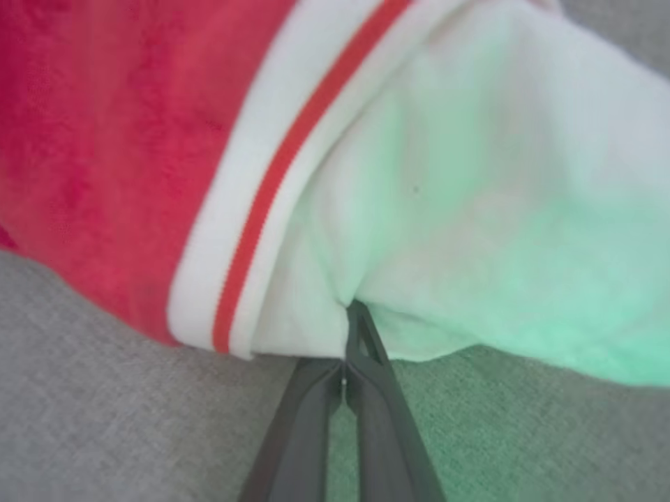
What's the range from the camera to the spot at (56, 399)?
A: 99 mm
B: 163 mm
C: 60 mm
A

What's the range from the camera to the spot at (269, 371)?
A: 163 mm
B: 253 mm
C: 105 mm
C

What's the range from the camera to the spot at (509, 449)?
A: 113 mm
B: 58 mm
A

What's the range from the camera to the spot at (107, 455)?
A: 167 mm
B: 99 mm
B

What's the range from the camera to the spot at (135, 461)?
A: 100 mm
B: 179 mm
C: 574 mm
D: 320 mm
A

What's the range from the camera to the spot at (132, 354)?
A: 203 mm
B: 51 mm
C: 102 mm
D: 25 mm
C

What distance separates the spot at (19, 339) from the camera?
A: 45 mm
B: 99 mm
B

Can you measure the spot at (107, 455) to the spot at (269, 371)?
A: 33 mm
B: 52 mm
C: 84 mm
B

